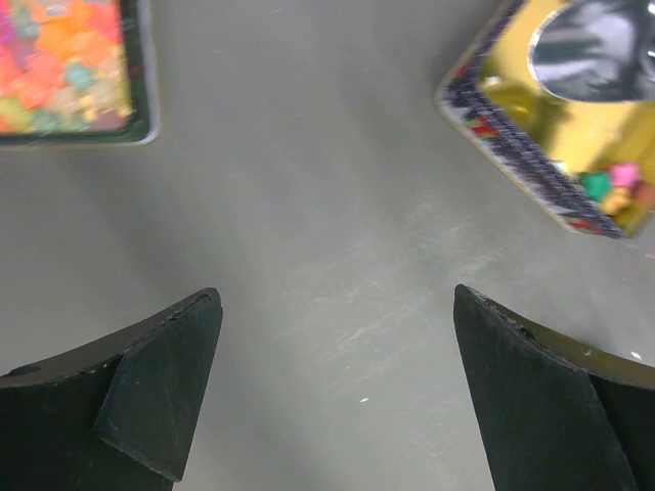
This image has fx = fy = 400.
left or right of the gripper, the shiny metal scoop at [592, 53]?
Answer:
right
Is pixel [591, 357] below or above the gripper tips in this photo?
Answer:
below
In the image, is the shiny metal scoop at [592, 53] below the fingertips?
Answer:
no
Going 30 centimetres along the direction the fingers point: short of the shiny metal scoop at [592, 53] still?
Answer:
no
